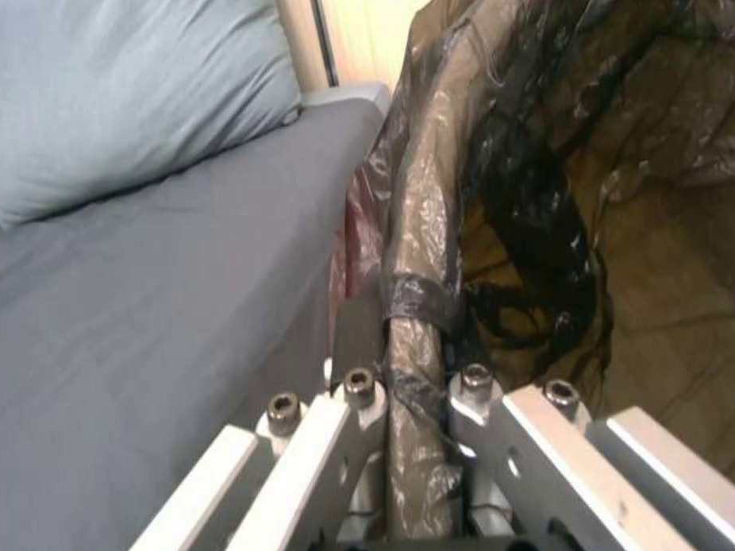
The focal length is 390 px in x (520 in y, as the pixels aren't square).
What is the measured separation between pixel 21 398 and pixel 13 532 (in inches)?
5.74

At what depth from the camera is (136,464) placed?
1.006ft

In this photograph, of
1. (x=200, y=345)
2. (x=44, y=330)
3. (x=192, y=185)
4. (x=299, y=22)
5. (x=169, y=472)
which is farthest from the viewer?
(x=299, y=22)

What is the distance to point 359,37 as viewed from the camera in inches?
33.45

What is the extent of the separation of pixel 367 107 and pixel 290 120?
156 millimetres

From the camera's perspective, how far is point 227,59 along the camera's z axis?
0.72 m

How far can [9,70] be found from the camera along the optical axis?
0.75m

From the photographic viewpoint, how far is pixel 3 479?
0.32 metres

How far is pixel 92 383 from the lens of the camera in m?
0.38

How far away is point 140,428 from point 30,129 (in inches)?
27.03

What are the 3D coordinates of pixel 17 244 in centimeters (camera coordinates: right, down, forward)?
(-64.6, -4.3, 70.4)

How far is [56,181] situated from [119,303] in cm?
43.1

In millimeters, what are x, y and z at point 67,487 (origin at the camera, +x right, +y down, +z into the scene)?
(-238, 126, 302)

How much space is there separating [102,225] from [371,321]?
712 millimetres

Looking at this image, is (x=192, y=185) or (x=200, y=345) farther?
(x=192, y=185)

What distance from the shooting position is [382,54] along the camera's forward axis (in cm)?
85.5

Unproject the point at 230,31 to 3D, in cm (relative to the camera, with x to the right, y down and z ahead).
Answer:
(-25.7, -34.2, 72.6)

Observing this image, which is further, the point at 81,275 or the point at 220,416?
the point at 81,275

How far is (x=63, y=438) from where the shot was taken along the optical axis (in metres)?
0.34

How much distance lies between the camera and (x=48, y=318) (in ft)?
1.60

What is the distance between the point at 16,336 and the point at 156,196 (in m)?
0.28

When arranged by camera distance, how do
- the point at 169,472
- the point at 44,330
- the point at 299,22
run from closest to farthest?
the point at 169,472
the point at 44,330
the point at 299,22

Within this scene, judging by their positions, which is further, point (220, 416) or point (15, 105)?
point (15, 105)
